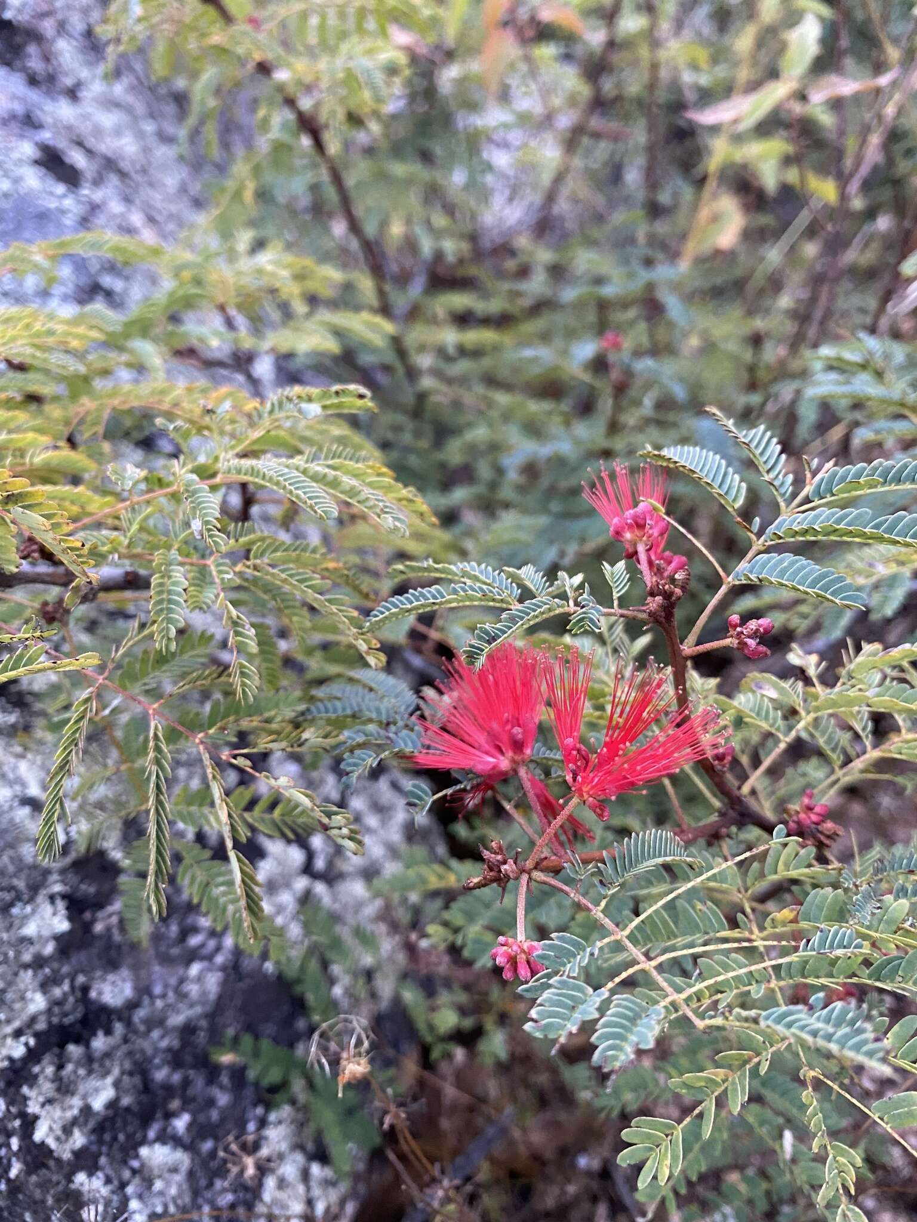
How far away does the spot at pixel 490,916 sit from the point where this was shot?
a) 114.5 centimetres
b) 251.5 centimetres
c) 23.7 centimetres
d) 52.1 centimetres
c) 23.7 centimetres
is the camera less than 10 centimetres away from the red flower cluster at 515,710
a) Yes
b) No
b) No
how far between the fern-like foliage at 800,578 and the powderpuff flower at 624,731
a) 6.4 centimetres
b) 4.5 centimetres
b) 4.5 centimetres
What's the camera depth reading for the powderpuff flower at 624,731?
a) 4.4 centimetres
b) 7.0 centimetres
c) 11.2 centimetres
d) 17.8 centimetres
d) 17.8 centimetres
